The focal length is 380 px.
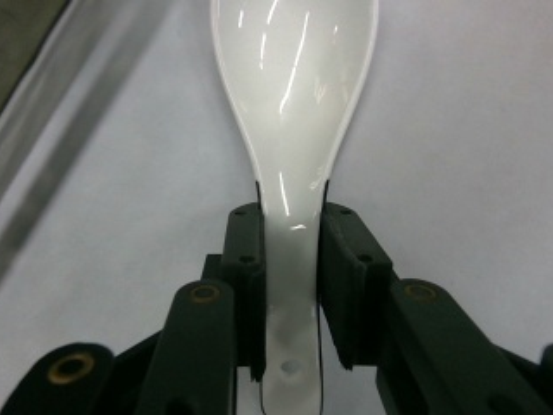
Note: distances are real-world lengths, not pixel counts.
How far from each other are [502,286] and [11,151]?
152mm

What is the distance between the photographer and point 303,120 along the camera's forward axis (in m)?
0.094

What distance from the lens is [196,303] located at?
62mm

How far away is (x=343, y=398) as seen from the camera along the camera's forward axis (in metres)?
0.103

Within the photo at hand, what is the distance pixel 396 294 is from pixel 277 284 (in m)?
0.034

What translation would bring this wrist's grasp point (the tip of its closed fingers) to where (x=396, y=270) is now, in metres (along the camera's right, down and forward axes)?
(0.032, 0.011, 0.000)

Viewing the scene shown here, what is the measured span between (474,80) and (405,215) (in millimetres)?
45

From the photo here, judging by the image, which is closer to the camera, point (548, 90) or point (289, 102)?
point (289, 102)

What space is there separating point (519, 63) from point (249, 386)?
122 mm

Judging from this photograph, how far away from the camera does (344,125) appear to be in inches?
3.97

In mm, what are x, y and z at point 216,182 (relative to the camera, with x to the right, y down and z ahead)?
(-18, -7, 111)

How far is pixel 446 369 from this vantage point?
0.162 feet

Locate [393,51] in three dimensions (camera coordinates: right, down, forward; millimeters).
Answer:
(35, -47, 113)

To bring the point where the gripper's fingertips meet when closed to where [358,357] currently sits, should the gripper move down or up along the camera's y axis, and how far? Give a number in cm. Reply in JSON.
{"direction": "down", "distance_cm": 2.1}

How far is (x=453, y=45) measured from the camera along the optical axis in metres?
0.114

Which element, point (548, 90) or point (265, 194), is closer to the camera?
point (265, 194)

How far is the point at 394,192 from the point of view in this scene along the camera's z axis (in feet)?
0.373

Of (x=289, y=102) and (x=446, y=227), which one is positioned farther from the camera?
(x=446, y=227)

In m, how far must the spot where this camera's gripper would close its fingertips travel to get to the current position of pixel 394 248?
0.031

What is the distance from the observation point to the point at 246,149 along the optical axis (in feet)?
0.357

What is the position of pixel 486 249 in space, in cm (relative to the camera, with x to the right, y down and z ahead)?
(6.3, 1.3, 11.6)

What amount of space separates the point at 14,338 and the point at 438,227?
0.131 m

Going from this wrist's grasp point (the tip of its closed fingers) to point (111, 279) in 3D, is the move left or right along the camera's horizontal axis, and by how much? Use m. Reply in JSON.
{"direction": "left", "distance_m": 0.053}

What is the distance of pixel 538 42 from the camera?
0.115 m
